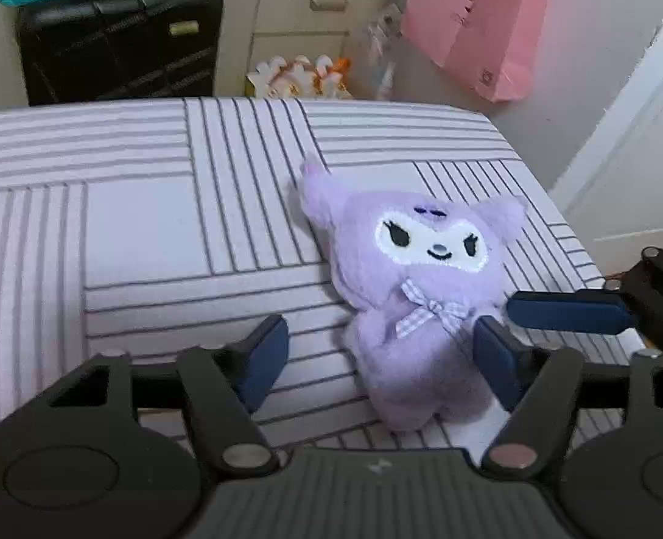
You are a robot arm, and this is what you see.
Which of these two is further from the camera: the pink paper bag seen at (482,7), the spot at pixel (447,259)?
The pink paper bag seen at (482,7), it's more distant.
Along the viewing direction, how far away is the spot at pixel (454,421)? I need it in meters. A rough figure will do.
Its depth is about 0.17 m.
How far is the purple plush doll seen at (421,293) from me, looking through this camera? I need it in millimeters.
161 mm, roughly.
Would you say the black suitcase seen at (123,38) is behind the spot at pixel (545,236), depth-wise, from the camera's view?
yes
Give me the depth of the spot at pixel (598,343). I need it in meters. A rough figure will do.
0.21 m or so.
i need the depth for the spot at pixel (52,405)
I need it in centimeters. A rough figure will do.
7 cm.
